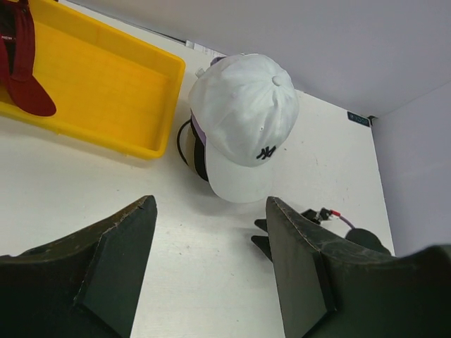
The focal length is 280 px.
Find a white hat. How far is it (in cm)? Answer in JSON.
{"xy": [243, 100], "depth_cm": 41.1}
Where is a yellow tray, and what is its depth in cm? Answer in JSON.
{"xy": [111, 84], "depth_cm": 58.1}
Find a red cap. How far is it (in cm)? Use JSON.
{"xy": [25, 91], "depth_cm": 45.8}
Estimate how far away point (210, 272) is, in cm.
55.3
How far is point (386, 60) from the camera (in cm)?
75.5
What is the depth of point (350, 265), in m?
0.05
